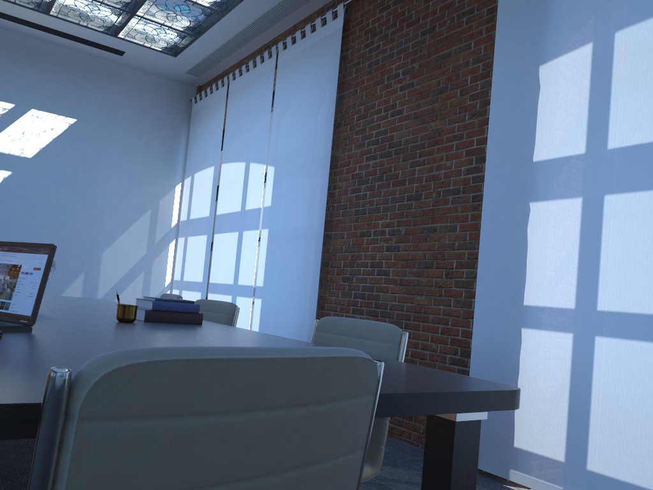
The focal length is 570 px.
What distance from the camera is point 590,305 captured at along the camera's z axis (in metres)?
3.03

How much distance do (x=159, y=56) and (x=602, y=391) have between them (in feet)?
22.3

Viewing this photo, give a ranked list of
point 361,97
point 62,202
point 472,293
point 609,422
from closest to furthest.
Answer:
point 609,422
point 472,293
point 361,97
point 62,202

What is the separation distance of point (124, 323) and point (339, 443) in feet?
6.00

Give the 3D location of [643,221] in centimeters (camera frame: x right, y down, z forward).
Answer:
(160, -23, 285)

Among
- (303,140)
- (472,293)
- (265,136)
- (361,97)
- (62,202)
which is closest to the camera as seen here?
(472,293)

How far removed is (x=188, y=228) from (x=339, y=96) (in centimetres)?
351

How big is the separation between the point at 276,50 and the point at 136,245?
11.3ft

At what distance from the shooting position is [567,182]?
127 inches

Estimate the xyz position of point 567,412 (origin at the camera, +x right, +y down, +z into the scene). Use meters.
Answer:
(1.31, 0.79, 3.07)

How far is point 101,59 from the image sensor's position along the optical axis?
7742 millimetres

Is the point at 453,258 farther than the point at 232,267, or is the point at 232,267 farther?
the point at 232,267

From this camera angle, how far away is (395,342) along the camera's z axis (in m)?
2.17

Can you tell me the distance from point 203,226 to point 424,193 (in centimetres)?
403

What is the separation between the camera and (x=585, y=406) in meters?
3.00

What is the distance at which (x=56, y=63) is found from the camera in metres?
7.42

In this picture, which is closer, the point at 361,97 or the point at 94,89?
the point at 361,97

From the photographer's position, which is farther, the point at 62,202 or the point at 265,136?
the point at 62,202

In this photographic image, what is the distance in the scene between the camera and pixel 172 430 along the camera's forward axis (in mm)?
656

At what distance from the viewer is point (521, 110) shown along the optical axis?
3538 millimetres

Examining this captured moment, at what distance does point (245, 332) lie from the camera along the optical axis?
8.40 ft

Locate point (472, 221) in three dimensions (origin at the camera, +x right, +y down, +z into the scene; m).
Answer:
(1.00, -0.31, 3.86)

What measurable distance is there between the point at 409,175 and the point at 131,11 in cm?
408
